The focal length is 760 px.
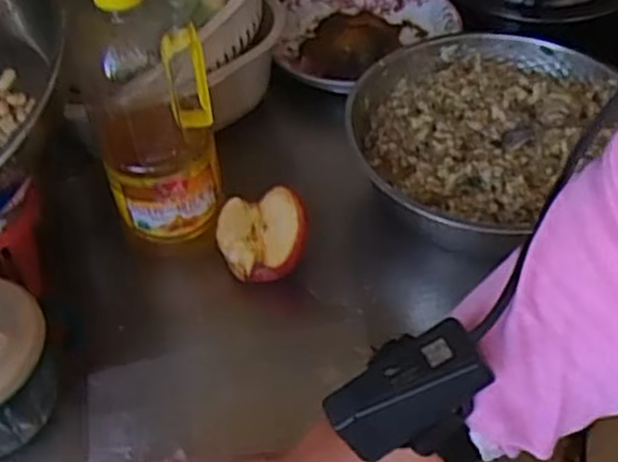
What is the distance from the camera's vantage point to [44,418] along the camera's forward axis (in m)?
0.511

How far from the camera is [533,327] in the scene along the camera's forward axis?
0.337m

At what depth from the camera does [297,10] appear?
82.5 centimetres

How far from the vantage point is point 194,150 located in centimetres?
60.0

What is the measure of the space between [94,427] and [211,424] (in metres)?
0.078

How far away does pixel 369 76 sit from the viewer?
652mm

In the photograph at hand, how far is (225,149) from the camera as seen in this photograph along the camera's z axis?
76.3 cm

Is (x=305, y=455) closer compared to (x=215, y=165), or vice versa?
(x=305, y=455)

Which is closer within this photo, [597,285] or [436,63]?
[597,285]

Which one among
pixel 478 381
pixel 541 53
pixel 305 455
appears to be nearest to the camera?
pixel 478 381

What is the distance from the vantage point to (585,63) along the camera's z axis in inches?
25.54

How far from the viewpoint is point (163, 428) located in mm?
504

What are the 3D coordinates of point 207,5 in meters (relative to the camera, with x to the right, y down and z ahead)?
(-0.080, -0.179, 0.599)

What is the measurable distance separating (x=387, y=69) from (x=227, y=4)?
15.1 centimetres

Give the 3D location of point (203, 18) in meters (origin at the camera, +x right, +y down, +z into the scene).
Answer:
(-0.084, -0.169, 0.602)

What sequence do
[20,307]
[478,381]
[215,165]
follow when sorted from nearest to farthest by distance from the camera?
[478,381] < [20,307] < [215,165]

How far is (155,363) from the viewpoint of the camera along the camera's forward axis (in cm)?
53.3

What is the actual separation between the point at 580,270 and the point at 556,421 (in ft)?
0.239

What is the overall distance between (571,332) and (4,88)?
43.4 cm

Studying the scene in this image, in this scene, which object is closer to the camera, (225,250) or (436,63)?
(225,250)

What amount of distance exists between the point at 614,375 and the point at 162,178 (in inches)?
13.35

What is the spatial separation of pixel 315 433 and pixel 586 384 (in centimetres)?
13.4

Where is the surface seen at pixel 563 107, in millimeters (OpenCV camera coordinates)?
(208, -101, 627)
